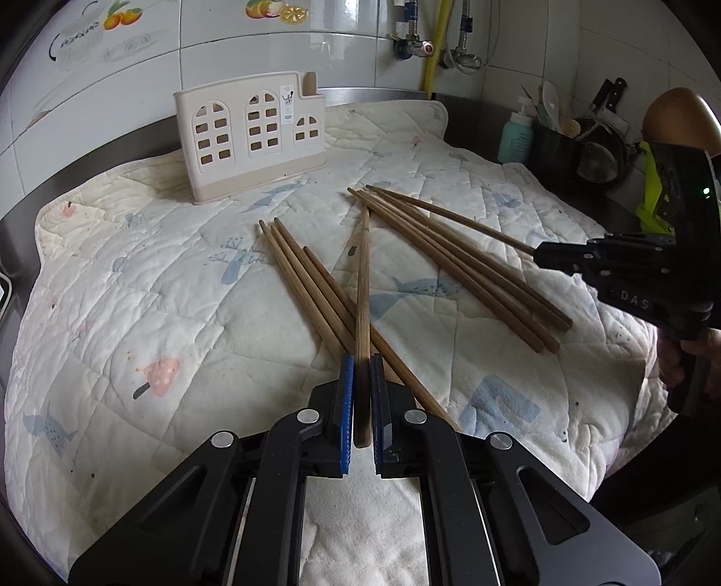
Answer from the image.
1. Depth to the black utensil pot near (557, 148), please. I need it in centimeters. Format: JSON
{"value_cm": 38.0}
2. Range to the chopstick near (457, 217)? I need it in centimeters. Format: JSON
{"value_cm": 24.6}
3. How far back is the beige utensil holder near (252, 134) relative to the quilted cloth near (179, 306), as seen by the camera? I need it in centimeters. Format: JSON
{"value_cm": 10.4}
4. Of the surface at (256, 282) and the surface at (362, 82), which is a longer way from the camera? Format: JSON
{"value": "surface at (362, 82)"}
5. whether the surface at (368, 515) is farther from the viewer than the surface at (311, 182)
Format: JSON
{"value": false}
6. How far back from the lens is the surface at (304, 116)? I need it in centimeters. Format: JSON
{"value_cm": 29.8}
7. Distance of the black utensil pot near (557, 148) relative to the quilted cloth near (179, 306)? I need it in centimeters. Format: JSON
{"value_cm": 61.1}
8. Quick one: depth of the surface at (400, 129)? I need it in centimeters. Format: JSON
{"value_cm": 46.1}
